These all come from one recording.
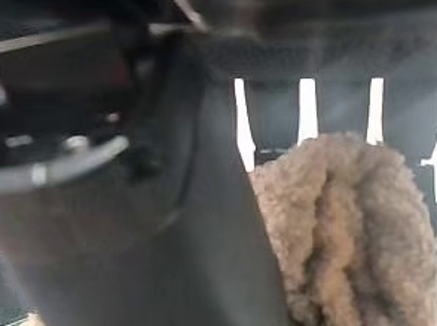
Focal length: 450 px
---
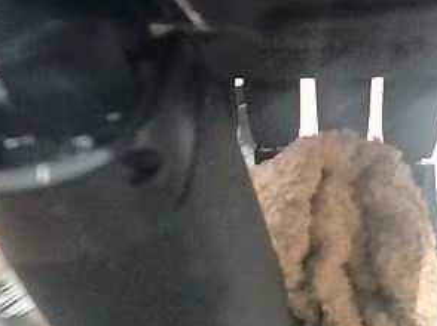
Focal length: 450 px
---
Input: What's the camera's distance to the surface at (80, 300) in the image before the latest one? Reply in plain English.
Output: The camera sees the surface at (80, 300) in the image before the latest one at a depth of 2.5 inches.
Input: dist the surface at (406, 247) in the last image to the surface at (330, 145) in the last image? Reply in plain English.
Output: Going straight from the surface at (406, 247) in the last image to the surface at (330, 145) in the last image covers 0.9 inches.
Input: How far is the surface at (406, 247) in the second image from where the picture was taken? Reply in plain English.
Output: The estimated depth of the surface at (406, 247) in the second image from the camera is 2.9 inches.
